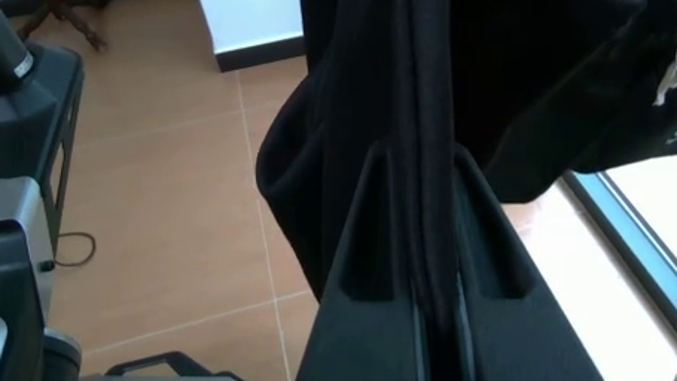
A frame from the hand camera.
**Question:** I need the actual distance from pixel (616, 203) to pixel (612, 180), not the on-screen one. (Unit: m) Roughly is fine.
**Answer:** 0.08 m.

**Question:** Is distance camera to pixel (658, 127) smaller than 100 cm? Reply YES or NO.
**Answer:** YES.

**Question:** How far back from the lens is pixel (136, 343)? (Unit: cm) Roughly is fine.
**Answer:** 130 cm.

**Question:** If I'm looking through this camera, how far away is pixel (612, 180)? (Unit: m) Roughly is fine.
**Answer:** 1.39 m.

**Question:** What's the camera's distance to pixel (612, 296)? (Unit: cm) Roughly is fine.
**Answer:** 123 cm.

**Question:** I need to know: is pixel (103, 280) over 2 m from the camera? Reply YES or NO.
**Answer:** NO.

